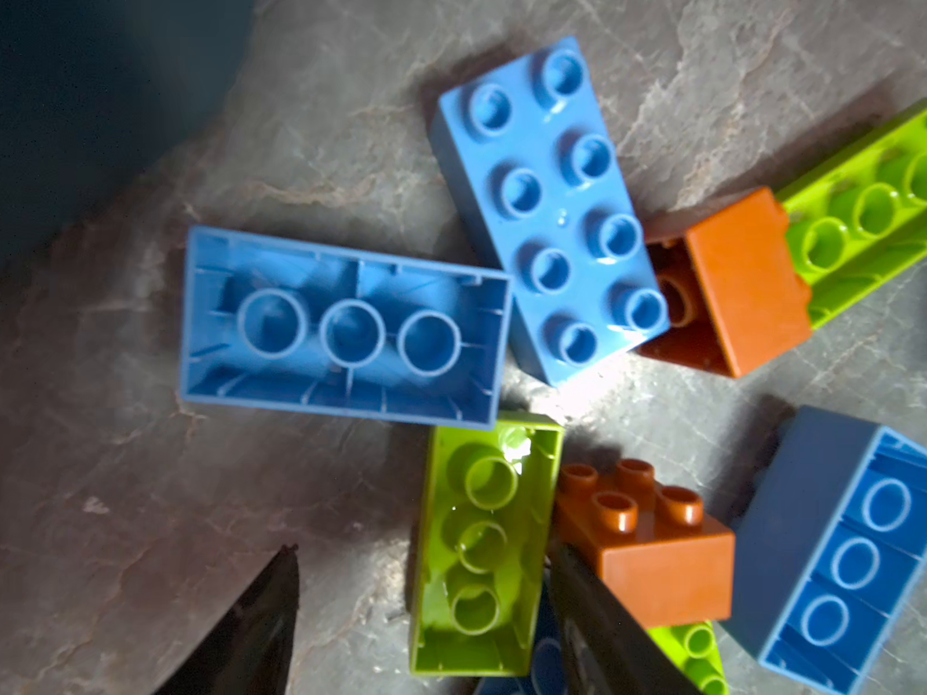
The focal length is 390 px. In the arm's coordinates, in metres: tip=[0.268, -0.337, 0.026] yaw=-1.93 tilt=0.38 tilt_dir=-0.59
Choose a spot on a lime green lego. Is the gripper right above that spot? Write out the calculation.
Lime green lego: at (489, 471)
Where the gripper would land: (420, 559)
Error right in the image ~ 0.018 m
Error up in the image ~ 0.021 m
Image right, in the arm's axes = (cos(yaw), sin(yaw)) = (cos(-1.93), sin(-1.93)) = (-0.352, -0.936)
Image up, in the arm's axes = (-sin(yaw), cos(yaw)) = (0.936, -0.352)
Move = error right * image right + error up * image up = 0.018 * (-0.352, -0.936) + 0.021 * (0.936, -0.352) = (0.013, -0.024) m
Goal = tip + move = (0.268, -0.337) + (0.013, -0.024) = (0.281, -0.361) m
Length of the move = sqrt(0.013**2 + (-0.024)**2) = 0.027 m
Lined up (within 0.02 m)? 0.027 >= 0.02, so no
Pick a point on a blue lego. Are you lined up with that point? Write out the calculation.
Blue lego: at (524, 150)
Where the gripper would land: (420, 559)
Error right in the image ~ 0.022 m
Error up in the image ~ 0.090 m
Image right, in the arm's axes = (cos(yaw), sin(yaw)) = (cos(-1.93), sin(-1.93)) = (-0.352, -0.936)
Image up, in the arm's axes = (-sin(yaw), cos(yaw)) = (0.936, -0.352)
Move = error right * image right + error up * image up = 0.022 * (-0.352, -0.936) + 0.090 * (0.936, -0.352) = (0.076, -0.052) m
Goal = tip + move = (0.268, -0.337) + (0.076, -0.052) = (0.344, -0.389) m
Length of the move = sqrt(0.076**2 + (-0.052)**2) = 0.092 m
Lined up (within 0.02 m)? 0.092 >= 0.02, so no
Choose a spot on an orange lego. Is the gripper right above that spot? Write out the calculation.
Orange lego: at (659, 551)
Where the gripper would land: (420, 559)
Error right in the image ~ 0.049 m
Error up in the image ~ 0.012 m
Image right, in the arm's axes = (cos(yaw), sin(yaw)) = (cos(-1.93), sin(-1.93)) = (-0.352, -0.936)
Image up, in the arm's axes = (-sin(yaw), cos(yaw)) = (0.936, -0.352)
Move = error right * image right + error up * image up = 0.049 * (-0.352, -0.936) + 0.012 * (0.936, -0.352) = (-0.006, -0.050) m
Goal = tip + move = (0.268, -0.337) + (-0.006, -0.050) = (0.262, -0.387) m
Length of the move = sqrt((-0.006)**2 + (-0.050)**2) = 0.050 m
Lined up (within 0.02 m)? 0.050 >= 0.02, so no
